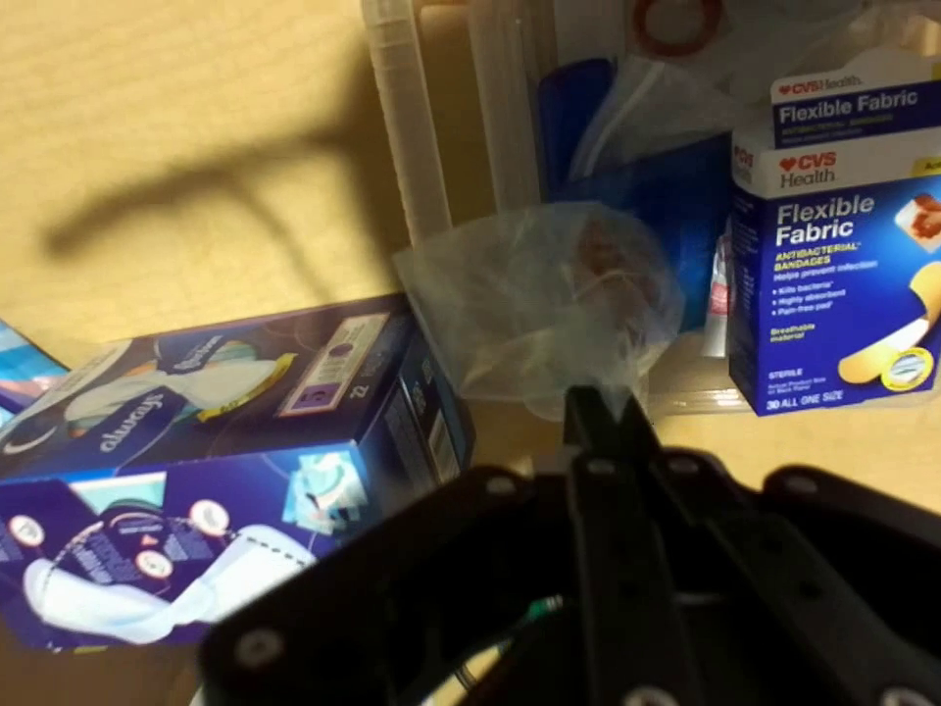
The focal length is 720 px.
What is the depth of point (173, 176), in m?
0.35
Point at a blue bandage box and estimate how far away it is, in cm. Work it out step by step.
Pixel: (852, 266)
Endpoints: (855, 405), (863, 53)
Span in the image = √((863 - 855)² + (405 - 53)²) = 352 px
True span ≈ 13.3 cm
Depth = focal length × true span / span in the image = 720 × 13.3 / 352 = 27.2 cm
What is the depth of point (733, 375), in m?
0.31
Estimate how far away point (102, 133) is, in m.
0.35
